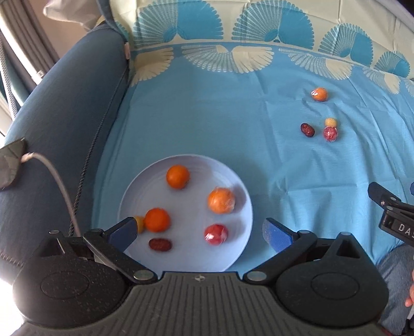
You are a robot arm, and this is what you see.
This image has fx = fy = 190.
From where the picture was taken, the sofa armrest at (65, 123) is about 26.3 cm away.
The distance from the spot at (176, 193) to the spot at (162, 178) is 3.6 cm.
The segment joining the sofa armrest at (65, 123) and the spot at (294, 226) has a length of 41.4 cm.
